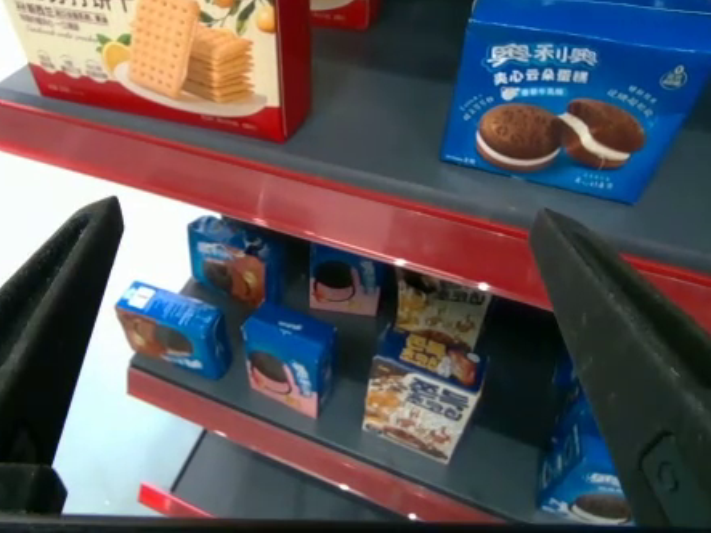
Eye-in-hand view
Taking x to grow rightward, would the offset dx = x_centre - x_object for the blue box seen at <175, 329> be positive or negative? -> Positive.
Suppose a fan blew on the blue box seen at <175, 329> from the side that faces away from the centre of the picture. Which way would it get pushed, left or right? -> Right.
